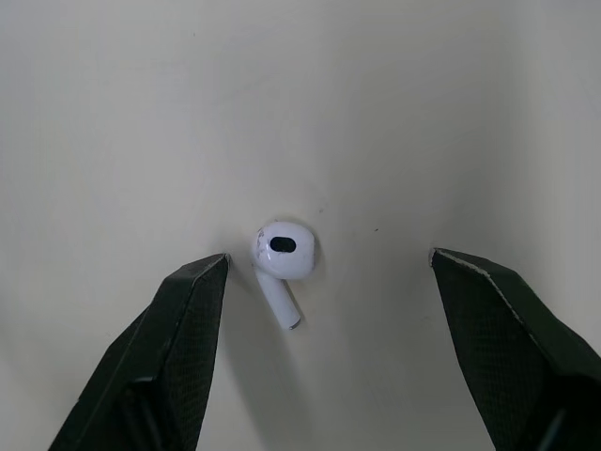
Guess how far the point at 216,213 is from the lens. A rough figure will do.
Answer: 10 centimetres
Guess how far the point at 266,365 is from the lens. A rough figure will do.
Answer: 11 centimetres
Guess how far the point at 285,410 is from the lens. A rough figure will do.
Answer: 11 centimetres
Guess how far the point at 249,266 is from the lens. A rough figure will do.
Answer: 10 centimetres
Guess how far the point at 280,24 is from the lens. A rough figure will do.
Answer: 9 centimetres
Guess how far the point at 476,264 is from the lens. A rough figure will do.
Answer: 8 centimetres
